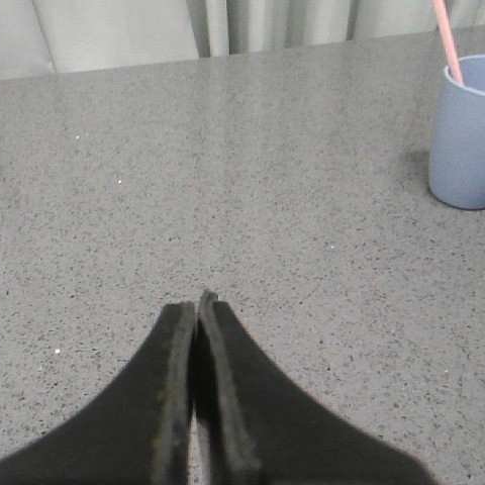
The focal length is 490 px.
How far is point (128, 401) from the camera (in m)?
0.072
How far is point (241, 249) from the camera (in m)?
0.385
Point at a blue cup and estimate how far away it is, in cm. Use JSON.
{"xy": [473, 151], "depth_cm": 36.6}
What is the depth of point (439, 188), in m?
0.410
